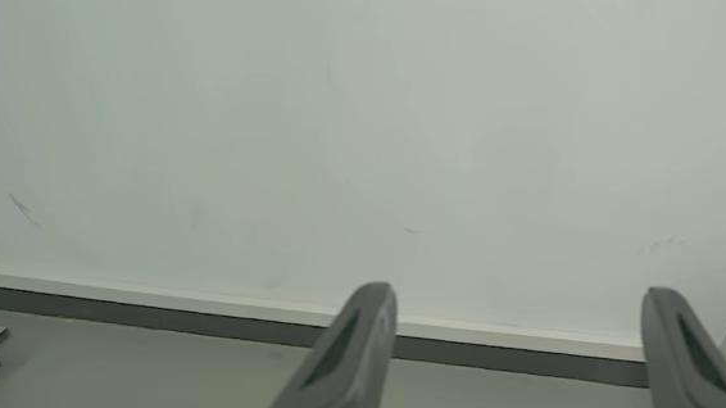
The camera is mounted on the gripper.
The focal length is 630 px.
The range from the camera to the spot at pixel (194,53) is 76.8cm.
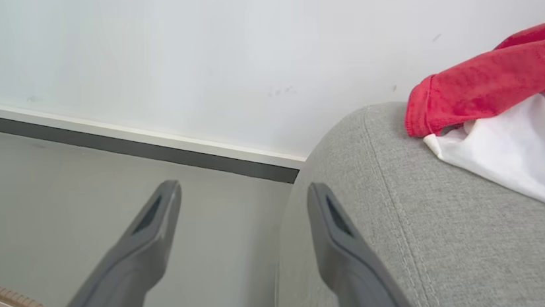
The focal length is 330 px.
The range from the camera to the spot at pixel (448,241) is 18.9cm.
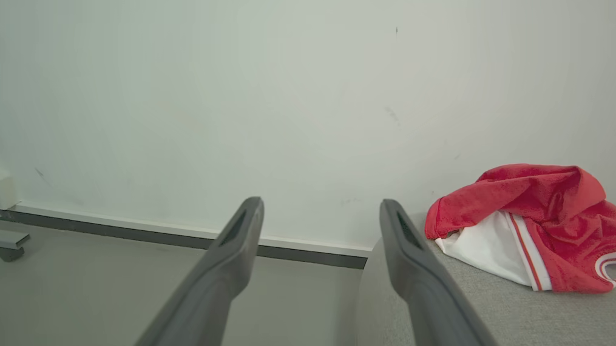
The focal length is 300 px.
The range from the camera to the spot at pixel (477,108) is 60.4cm.
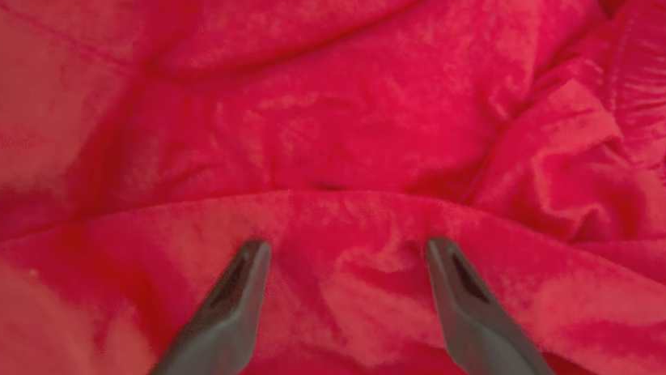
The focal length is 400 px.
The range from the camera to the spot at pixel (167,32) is 10.5cm.
